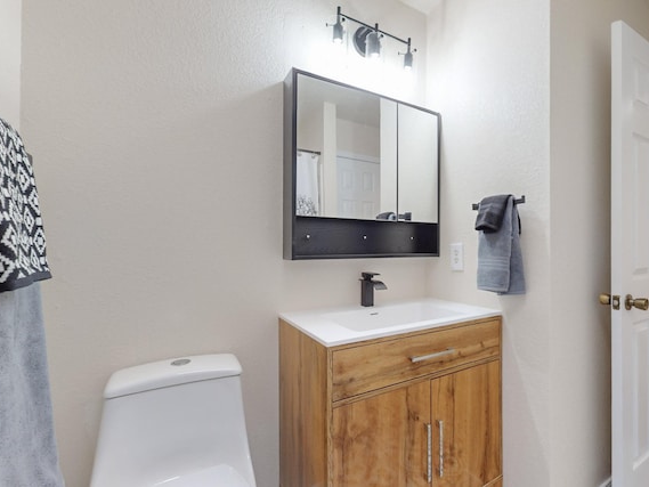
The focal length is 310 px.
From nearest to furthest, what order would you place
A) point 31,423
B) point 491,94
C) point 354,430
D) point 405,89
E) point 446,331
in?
1. point 31,423
2. point 354,430
3. point 446,331
4. point 491,94
5. point 405,89

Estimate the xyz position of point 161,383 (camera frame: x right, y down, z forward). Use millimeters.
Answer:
(-541, 464, 1005)

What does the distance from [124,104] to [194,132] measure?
0.81ft

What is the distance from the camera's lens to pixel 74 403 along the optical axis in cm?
102

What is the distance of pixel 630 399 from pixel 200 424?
1.77 meters

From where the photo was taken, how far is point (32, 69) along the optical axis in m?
0.97

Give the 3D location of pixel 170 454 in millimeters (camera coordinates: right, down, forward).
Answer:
(-511, 699, 1007)

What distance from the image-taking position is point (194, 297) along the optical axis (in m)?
1.20

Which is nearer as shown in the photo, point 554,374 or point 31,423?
point 31,423

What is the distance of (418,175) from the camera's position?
5.59 ft

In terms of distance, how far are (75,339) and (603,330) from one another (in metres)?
2.23

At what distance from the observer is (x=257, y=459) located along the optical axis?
1304 millimetres

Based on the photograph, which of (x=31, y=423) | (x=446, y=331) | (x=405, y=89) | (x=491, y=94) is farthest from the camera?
(x=405, y=89)

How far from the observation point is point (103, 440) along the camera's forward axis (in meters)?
0.93

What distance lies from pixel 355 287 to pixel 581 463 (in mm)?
1213

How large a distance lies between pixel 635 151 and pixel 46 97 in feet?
7.58

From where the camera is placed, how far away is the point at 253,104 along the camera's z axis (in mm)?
1325

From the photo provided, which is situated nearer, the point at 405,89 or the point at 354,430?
the point at 354,430

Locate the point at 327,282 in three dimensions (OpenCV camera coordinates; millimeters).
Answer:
(14, 188, 1505)

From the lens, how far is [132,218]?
110cm

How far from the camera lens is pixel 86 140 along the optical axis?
3.41ft

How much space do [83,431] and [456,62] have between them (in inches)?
90.3

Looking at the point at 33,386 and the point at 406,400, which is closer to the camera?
the point at 33,386
